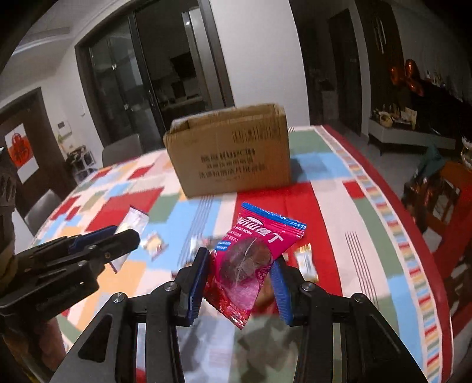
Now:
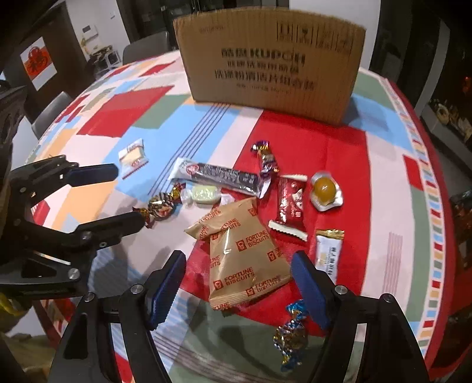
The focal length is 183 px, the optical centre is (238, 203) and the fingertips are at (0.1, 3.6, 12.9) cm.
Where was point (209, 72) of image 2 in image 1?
[195, 174]
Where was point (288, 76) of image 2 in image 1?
[247, 166]
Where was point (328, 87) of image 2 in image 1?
[273, 163]
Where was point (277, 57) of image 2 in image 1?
[237, 154]
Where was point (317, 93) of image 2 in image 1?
[268, 170]
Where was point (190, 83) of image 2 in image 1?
[182, 184]
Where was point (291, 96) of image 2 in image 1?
[252, 178]
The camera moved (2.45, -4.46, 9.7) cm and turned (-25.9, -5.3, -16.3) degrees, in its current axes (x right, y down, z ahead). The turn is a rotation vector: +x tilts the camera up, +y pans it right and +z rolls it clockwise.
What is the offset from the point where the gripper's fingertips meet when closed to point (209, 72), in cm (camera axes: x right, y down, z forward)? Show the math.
In image 1: (195, 174)
Lens distortion: too large to triangulate
Depth ≈ 20.3 cm
Right of the camera ≈ -4.0 cm
Down from the camera ≈ -18.2 cm
Offset = (right, down, depth) − fingertips = (-4.0, -18.2, 20.3) − (0.1, 3.6, 12.9) = (-4.1, -21.8, 7.4) cm
Between the fingers? no
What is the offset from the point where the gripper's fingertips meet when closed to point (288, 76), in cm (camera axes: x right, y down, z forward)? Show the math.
In image 1: (247, 166)
Lens distortion: too large to triangulate
Depth ≈ 17.5 cm
Right of the camera ≈ 5.9 cm
Down from the camera ≈ -15.2 cm
Offset = (right, down, depth) − fingertips = (5.9, -15.2, 17.5) − (0.1, 3.6, 12.9) = (5.8, -18.8, 4.6) cm
Between the fingers? no
